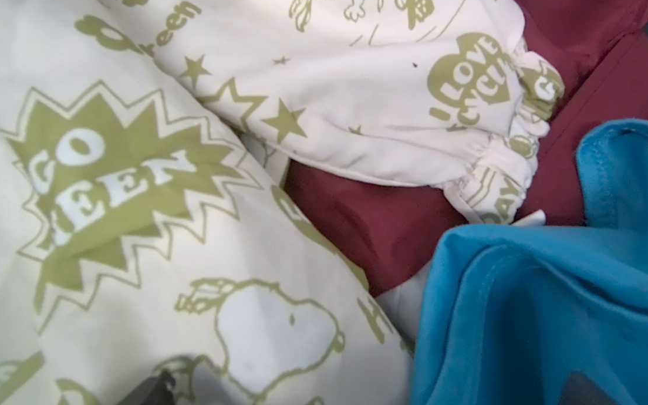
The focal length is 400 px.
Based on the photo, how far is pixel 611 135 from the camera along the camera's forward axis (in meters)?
0.171

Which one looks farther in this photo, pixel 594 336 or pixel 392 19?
pixel 392 19

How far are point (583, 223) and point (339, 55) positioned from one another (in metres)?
0.127

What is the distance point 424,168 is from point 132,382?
11.2cm

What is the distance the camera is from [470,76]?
153mm

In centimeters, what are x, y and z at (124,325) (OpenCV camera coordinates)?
(-4.8, 2.8, 10.3)

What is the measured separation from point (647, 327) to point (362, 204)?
0.094 m

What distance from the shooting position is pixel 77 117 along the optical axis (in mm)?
110

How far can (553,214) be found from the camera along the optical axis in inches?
6.56

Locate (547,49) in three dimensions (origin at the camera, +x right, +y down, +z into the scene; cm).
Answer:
(12.0, -7.7, 19.8)

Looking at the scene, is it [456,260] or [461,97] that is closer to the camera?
[456,260]

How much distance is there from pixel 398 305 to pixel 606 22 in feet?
0.664

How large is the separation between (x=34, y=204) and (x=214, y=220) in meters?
0.059

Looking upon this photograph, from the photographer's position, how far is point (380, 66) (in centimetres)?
14.8

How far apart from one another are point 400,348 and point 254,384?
44 millimetres

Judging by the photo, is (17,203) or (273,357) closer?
(273,357)

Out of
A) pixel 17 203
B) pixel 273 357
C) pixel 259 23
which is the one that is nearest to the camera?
pixel 273 357

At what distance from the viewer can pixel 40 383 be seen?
0.107 m

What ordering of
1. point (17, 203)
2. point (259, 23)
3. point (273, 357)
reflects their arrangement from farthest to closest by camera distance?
point (259, 23) > point (17, 203) > point (273, 357)

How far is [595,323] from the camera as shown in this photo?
4.55 inches

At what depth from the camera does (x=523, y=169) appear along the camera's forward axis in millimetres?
158

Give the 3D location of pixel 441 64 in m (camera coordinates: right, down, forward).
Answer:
(0.047, -0.052, 0.151)

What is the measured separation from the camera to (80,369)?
10.1 cm
